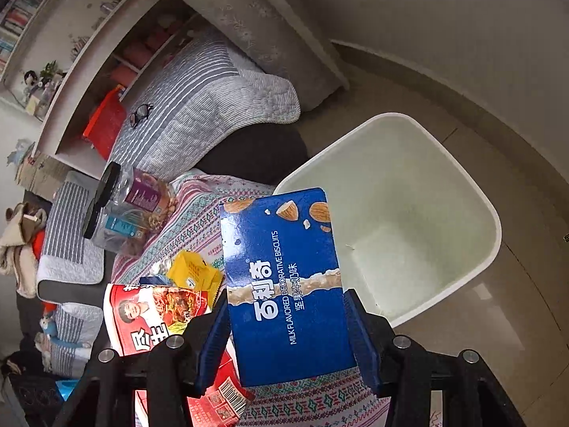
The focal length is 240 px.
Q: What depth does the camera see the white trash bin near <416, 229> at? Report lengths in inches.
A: 17.2 in.
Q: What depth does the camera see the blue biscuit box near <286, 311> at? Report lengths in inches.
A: 4.2 in.
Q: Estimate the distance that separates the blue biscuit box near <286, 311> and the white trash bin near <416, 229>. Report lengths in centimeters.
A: 41.7 cm.
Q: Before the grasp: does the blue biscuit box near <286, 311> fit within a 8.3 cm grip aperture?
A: Yes.
